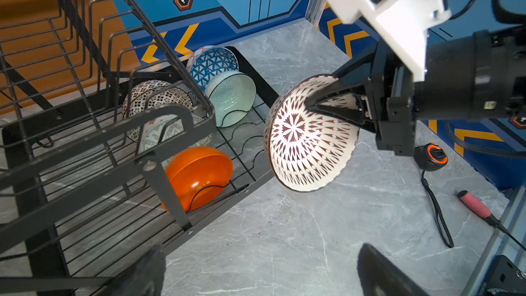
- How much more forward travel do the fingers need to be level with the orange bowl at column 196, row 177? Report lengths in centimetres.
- 20.2cm
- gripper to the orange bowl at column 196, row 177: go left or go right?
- left
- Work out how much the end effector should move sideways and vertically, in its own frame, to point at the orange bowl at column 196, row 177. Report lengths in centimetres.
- left: 10.4cm; down: 10.3cm
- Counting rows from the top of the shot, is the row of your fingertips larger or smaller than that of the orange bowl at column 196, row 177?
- larger
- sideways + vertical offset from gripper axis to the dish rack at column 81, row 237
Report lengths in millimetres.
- left: 271mm; down: 167mm
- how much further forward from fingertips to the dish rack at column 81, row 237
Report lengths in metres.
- 0.150m
